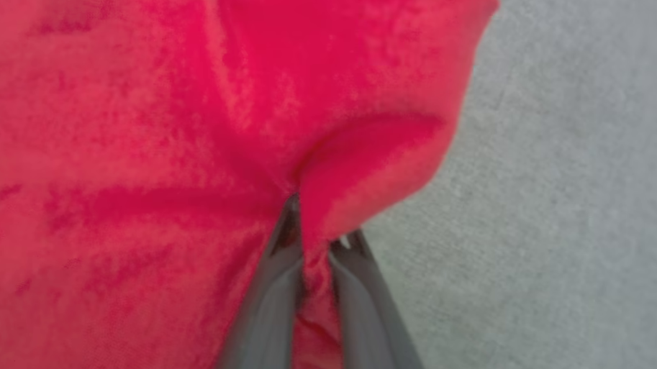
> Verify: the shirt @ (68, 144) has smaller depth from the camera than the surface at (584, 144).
yes
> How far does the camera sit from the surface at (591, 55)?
It's roughly 17.7 centimeters from the lens.
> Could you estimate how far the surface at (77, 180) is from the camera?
Roughly 10.6 centimeters from the viewpoint.
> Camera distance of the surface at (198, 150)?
Approximately 11.4 centimeters.
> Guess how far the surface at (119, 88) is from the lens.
Around 11.1 centimeters.
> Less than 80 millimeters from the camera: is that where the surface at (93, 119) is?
no
